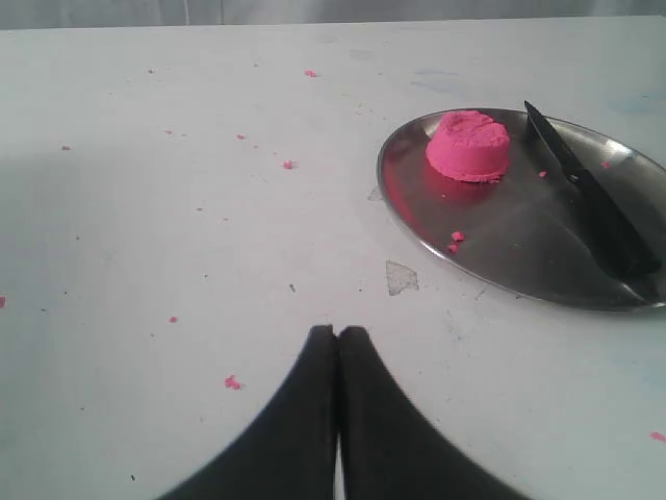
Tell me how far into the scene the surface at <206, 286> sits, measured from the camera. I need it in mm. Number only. 317
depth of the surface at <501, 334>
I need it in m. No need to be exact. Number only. 0.31
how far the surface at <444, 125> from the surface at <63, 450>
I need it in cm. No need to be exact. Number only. 35
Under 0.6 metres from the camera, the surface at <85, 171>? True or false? true
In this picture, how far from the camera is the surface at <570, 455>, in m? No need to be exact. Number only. 0.25
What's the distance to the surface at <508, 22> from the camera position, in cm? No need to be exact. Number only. 81
